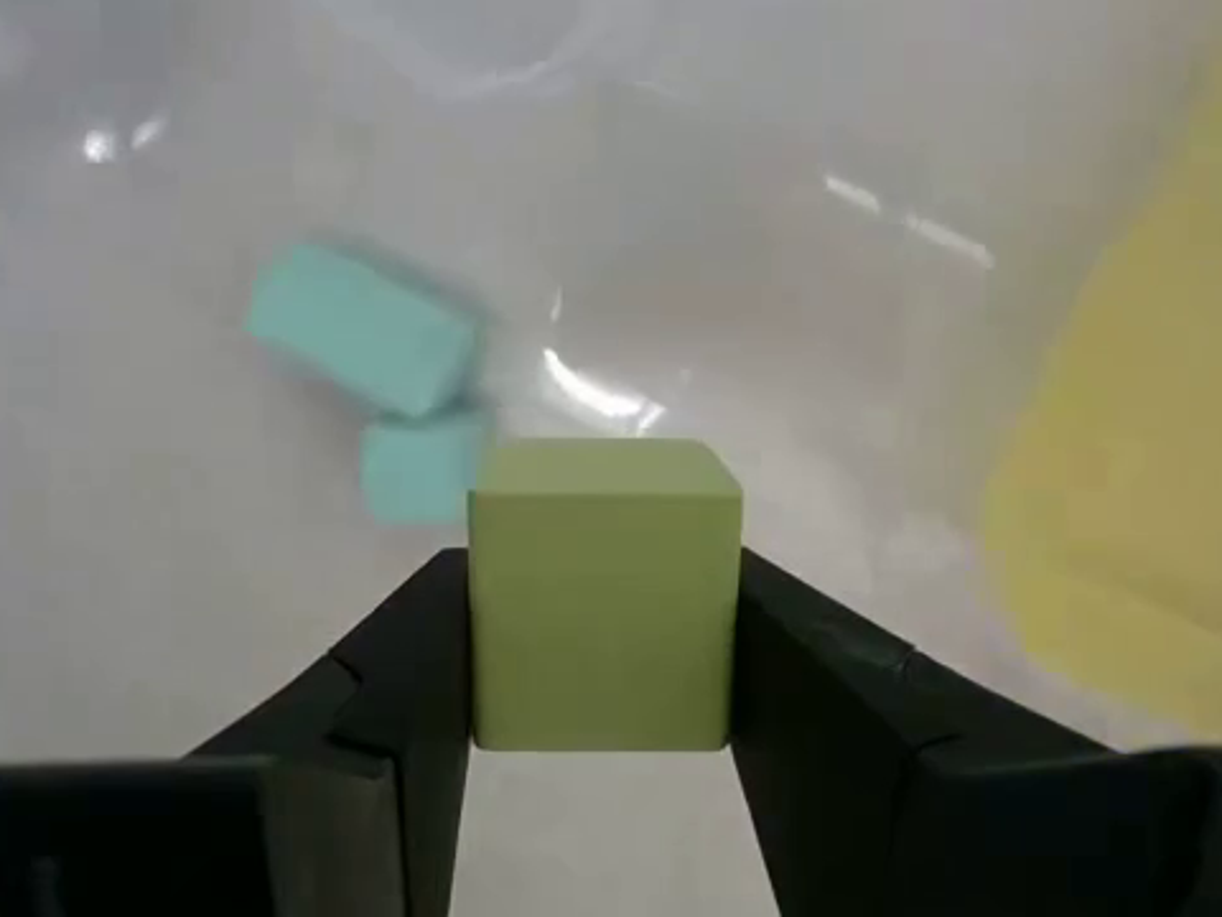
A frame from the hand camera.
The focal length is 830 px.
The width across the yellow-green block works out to 2.9 centimeters.
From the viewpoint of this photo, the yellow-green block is 8.9 centimeters away.
